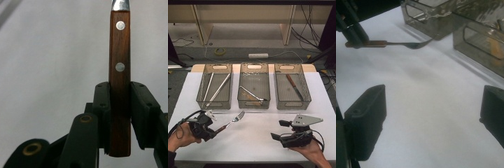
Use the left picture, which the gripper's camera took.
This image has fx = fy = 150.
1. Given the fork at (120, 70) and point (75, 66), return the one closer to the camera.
The fork at (120, 70)
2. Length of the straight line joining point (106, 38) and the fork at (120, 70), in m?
About 0.071 m
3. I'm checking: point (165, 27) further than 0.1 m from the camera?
Yep
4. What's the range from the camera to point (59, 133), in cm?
About 14.8 cm
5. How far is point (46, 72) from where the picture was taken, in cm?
About 15.0 cm
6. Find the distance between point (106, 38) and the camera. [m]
About 0.147 m
